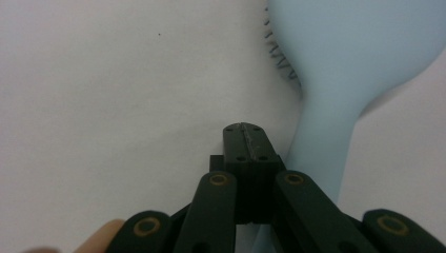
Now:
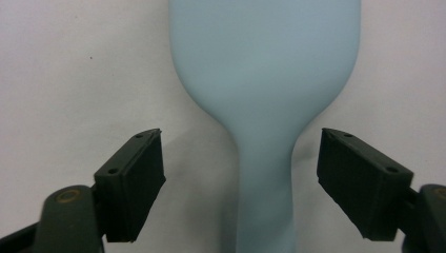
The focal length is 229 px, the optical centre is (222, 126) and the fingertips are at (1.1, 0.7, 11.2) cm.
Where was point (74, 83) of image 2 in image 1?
[141, 59]
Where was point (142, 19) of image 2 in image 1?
out of view
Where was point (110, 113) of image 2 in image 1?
[178, 89]
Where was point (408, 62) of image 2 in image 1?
out of view
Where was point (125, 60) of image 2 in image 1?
[194, 37]
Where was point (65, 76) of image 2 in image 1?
[132, 52]
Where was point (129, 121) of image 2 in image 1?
[197, 98]
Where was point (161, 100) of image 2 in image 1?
[230, 76]
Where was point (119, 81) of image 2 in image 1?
[187, 57]
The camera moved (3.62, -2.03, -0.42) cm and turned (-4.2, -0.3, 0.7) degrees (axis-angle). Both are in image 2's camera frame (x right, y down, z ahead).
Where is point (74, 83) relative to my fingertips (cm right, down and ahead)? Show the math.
In image 1: (141, 59)
Lens distortion: small
Without the rotation = (141, 59) rotated by (4.2, 0.3, -0.7) degrees = (139, 42)
Disparity in x = 139 − 74 = 65 px
Pixels from centre = 139 − 222 = -83 px
Depth = (focal length × move right − pixels from centre × move ahead) / disparity = (229 × 3.62 − (-83) × (-0.42)) / 65 = (828.98 − 34.86) / 65 = 794.12 / 65 = 12.2 cm
Right of the camera = (x − centre x) × depth / focal length = (74 − 222) × 12.2 / 229 = -7.9 cm
Down from the camera = (y − centre y) × depth / focal length = (83 − 126) × 12.2 / 229 = -2.3 cm
Offset = (right, down, depth) − fingertips = (-7.9, -2.3, 12.2) − (1.1, 0.7, 11.2) = (-9.0, -3.0, 1.0) cm
Would closing now pinch that exact spot? no
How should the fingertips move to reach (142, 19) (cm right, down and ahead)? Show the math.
In image 1: out of view, so can't triangulate
Depth ≈ 12.1 cm
Right of the camera = (x − centre x) × depth / focal length = (142 − 222) × 12.1 / 229 = -4.2 cm
Down from the camera = (y − centre y) × depth / focal length = (19 − 126) × 12.1 / 229 = -5.7 cm
Offset = (right, down, depth) − fingertips = (-4.2, -5.7, 12.1) − (1.1, 0.7, 11.2) = (-5.3, -6.4, 0.9) cm
Would closing now pinch that exact spot? no
